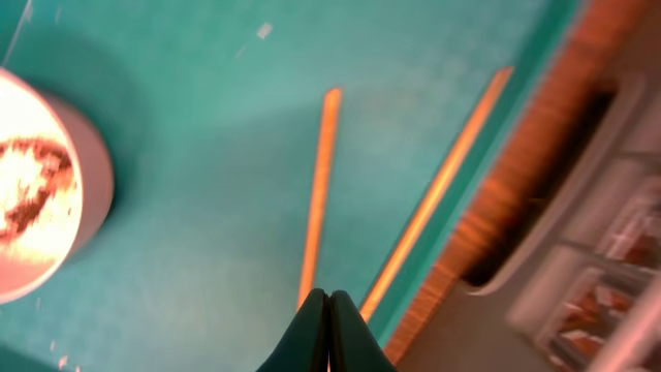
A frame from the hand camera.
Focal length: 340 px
How far apart, point to point, are the spot at pixel <312, 270> and the spot at pixel <88, 30>? [mm] Digits only. -> 194
depth from camera for the spot at pixel <88, 30>
[mm] Digits only. -> 192
Give the depth of the spot at pixel <216, 307> relative to the camera. [mm] Digits only. -> 218
Of the two, the spot at pixel <232, 124> and the spot at pixel <298, 339>, which is closest to the camera? -> spot at pixel <298, 339>
What's the distance to the spot at pixel <539, 36> from the camera position? [mm] Digits only. -> 194
How distant is the spot at pixel <216, 307> from the spot at pixel <232, 124>? [mm] Digits only. -> 119
What is the direct line distance between the spot at pixel <539, 36> and the spot at pixel <149, 307>? [mm] Digits only. -> 294
